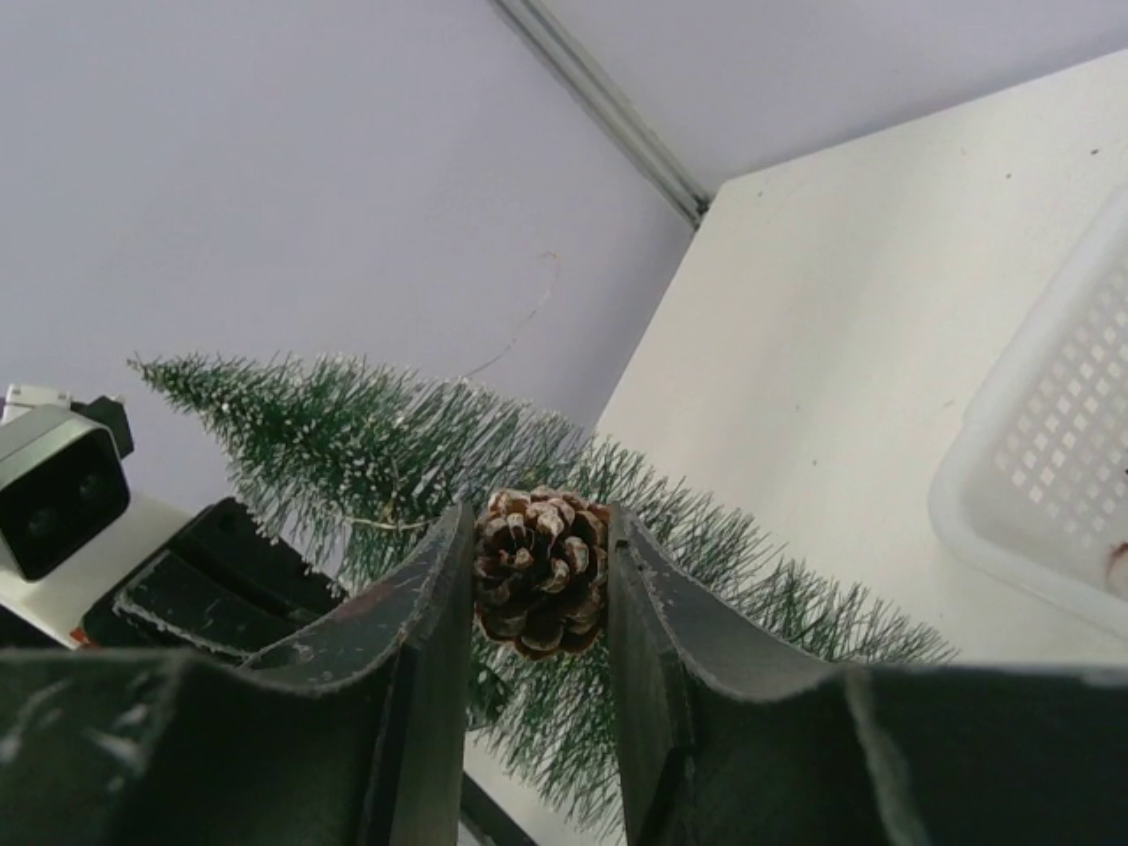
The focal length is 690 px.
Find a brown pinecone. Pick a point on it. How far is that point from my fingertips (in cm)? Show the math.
Where the fingertips would meet: at (546, 522), depth ≈ 14.9 cm
Brown pinecone: at (541, 571), depth ≈ 13.8 cm
Forward = object depth - fingertip depth = 13.8 - 14.9 = -1.1 cm
Right of the fingertips ≈ -0.1 cm
Down from the fingertips ≈ 0.8 cm
Straight-line distance = sqrt(forward^2 + right^2 + down^2) = sqrt((-1.1)^2 + (-0.1)^2 + 0.8^2) = 1.4 cm
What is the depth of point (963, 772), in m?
0.031
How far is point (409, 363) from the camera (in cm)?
70.6
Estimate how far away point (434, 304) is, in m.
0.718
